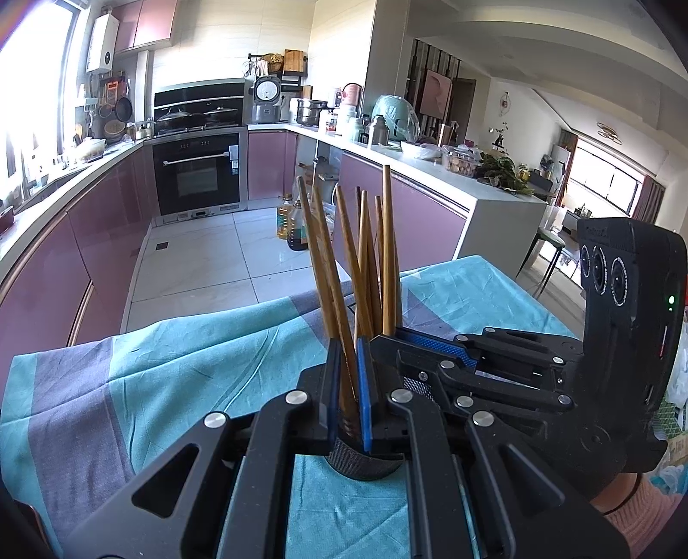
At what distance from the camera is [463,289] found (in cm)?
42.9

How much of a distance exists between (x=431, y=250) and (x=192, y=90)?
2426mm

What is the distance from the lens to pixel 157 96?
1490 millimetres

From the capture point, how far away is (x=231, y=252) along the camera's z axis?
171.2 centimetres

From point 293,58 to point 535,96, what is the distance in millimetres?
4518

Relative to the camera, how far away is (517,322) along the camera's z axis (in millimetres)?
372

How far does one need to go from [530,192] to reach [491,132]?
3.785 metres

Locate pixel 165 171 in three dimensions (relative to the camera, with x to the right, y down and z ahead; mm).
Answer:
(-1470, -870, 1661)

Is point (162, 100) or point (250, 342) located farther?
point (162, 100)

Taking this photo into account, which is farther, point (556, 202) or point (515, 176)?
point (556, 202)

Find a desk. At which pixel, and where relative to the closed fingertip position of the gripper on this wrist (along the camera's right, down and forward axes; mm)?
(181, 357), offset (-179, 51, 108)

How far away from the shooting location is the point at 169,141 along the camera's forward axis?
1545 mm

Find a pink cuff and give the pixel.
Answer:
(645, 516)

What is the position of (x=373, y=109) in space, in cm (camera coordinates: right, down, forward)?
(17.9, -112.6, 149.6)

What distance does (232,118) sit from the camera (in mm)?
1830

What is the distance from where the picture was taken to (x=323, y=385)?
0.089 m

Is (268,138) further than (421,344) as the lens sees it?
Yes

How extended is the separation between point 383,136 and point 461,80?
320.6 centimetres

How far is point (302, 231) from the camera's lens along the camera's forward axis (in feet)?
5.852
